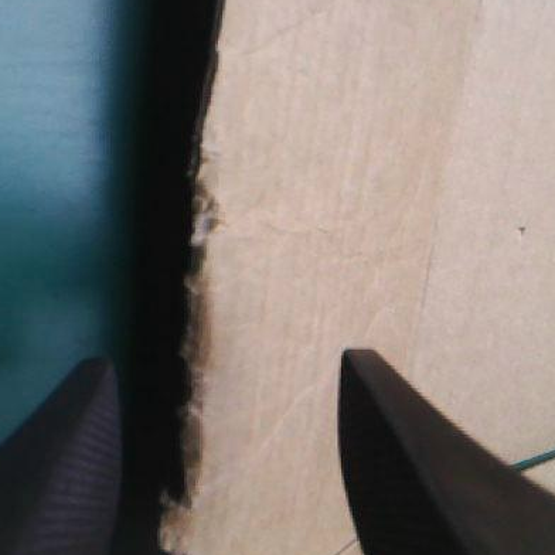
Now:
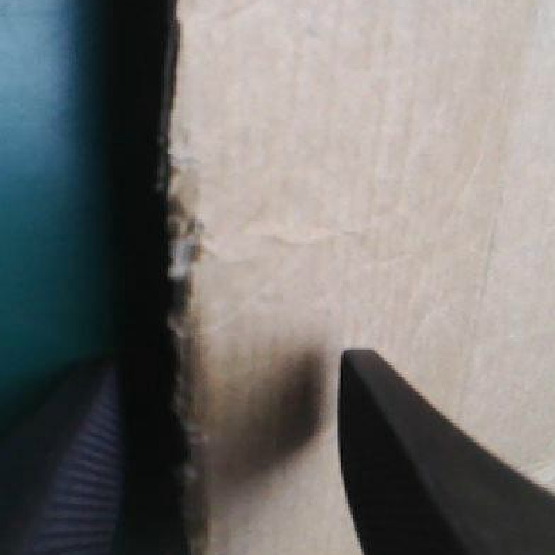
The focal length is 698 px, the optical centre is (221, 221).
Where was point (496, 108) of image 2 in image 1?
[430, 151]
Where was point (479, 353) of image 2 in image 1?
[419, 361]
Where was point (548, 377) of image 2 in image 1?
[480, 390]
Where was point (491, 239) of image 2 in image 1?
[429, 261]
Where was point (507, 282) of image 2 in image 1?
[442, 300]
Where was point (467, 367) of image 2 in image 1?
[410, 372]
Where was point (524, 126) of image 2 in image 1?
[454, 170]
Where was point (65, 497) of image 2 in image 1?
on the gripper
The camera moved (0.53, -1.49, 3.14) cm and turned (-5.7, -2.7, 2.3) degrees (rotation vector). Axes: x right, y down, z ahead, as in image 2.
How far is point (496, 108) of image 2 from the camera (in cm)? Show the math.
In image 1: (430, 151)
Lens distortion: small
Without the rotation = (430, 151) rotated by (5.7, 2.7, -2.3) degrees = (466, 69)
Shift in y = 69 - 108 = -39 px
Pixels from centre = 69 - 221 = -152 px
Depth = (focal length · move down - pixels from centre · move ahead) / shift = (698 · (-1.49) - (-152) · 3.14) / (-39) = (-1040.02 - (-477.28)) / (-39) = -562.74 / (-39) = 14.4 cm
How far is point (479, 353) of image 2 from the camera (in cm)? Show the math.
In image 1: (419, 361)
Lens distortion: small
Without the rotation = (419, 361) rotated by (5.7, 2.7, -2.3) degrees = (456, 283)
Shift in y = 283 - 353 = -70 px
Pixels from centre = 283 - 221 = 62 px
Depth = (focal length · move down - pixels from centre · move ahead) / shift = (698 · (-1.49) - 62 · 3.14) / (-70) = (-1040.02 - 194.68) / (-70) = -1234.7 / (-70) = 17.6 cm
